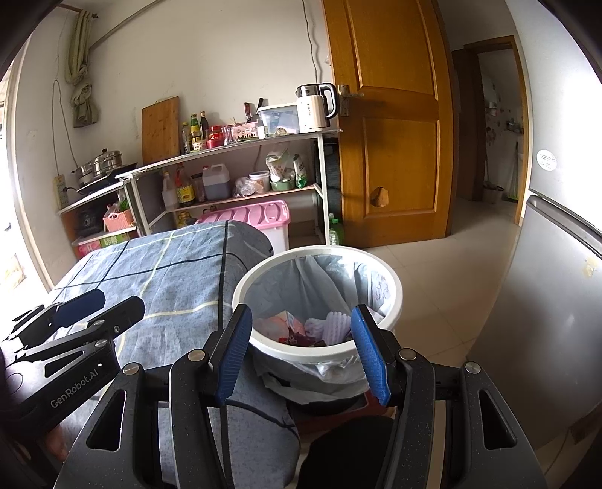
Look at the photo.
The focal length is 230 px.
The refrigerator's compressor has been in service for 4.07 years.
Q: Estimate depth: point [382, 334]. Report lengths in m.
A: 0.09 metres
Q: What's the difference between how far point [226, 147] is and how far the white trash bin at [391, 289] is from the camera? Report lengths in m.
A: 0.63 metres
Q: Let me know the depth of point [120, 194]. Report lengths in m.
A: 1.01 metres
Q: Work out how far point [329, 134] is from the camera's viewpoint. Report lengths in m.
A: 1.03 metres
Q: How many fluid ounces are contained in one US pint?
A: One US pint contains 16 US fluid ounces.
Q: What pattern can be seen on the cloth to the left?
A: The cloth bears dark and pale intersecting lines on a greyish-blue ground.
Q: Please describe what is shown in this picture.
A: The picture shows a domestic kitchen area in which black gripper jaws with blue pads are positioned at a lined bin, with a cloth-covered surface, cluttered shelves, a wooden door and a refrigerator nearby.
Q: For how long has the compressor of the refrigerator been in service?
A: The compressor has been in service for 4.07 years.
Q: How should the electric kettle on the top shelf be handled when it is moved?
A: Hold it upright by its handle.
